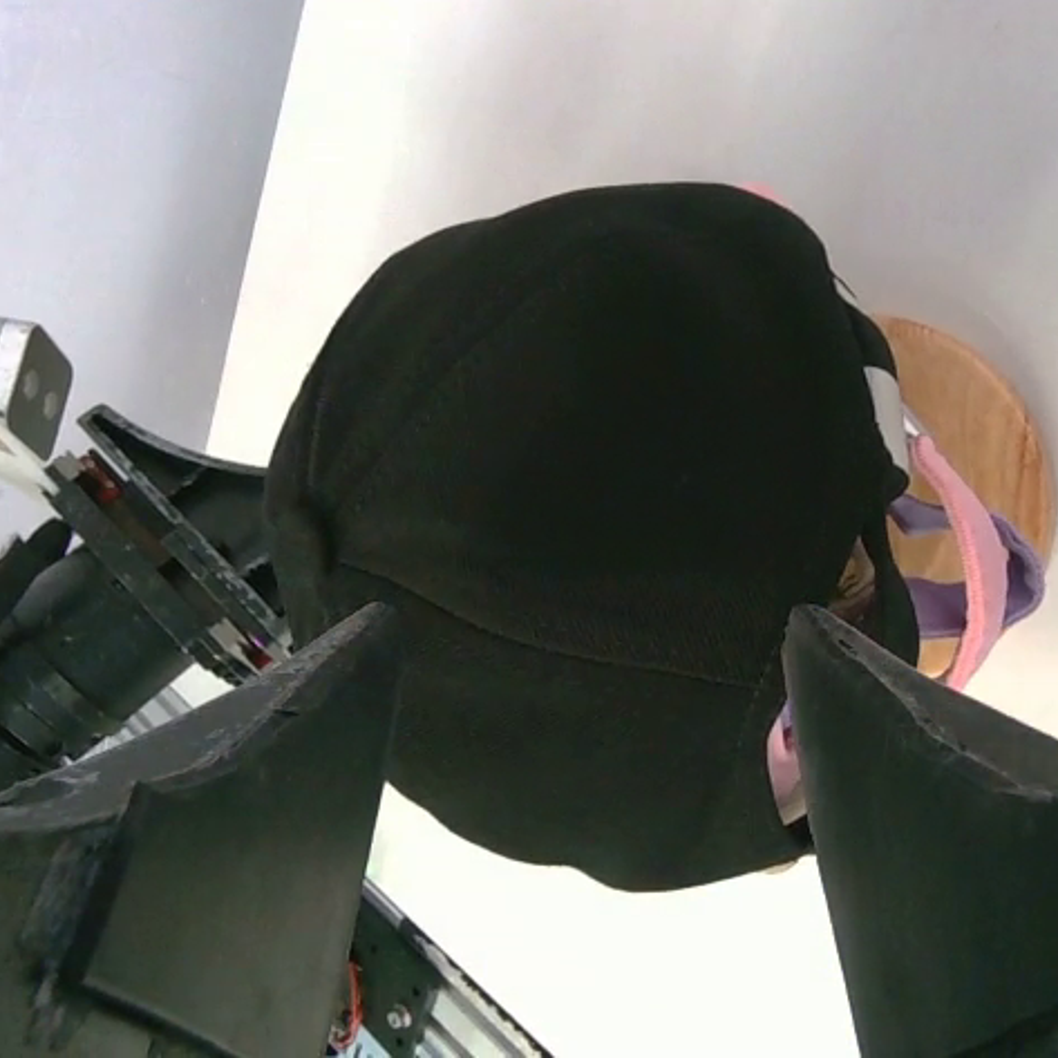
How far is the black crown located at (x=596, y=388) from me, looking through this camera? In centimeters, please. Its depth is about 17.0 centimeters.
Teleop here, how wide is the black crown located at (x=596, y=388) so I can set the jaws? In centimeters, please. That'd be about 12.9 centimeters.
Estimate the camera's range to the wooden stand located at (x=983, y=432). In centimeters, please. The depth is 33.3 centimeters.
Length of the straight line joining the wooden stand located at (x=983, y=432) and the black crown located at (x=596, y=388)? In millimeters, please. Roughly 219 millimeters.
